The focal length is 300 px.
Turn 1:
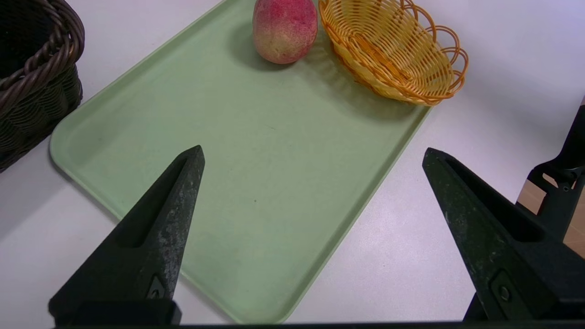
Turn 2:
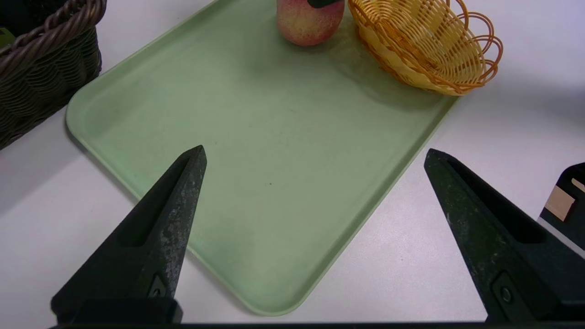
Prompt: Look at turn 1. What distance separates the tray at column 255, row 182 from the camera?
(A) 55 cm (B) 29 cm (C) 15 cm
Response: (B) 29 cm

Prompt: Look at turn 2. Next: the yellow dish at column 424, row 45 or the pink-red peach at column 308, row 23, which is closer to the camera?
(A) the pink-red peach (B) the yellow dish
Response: (A) the pink-red peach

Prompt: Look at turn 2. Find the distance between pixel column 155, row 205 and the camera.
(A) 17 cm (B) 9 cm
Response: (B) 9 cm

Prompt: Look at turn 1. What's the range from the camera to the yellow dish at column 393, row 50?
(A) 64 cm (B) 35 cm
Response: (B) 35 cm

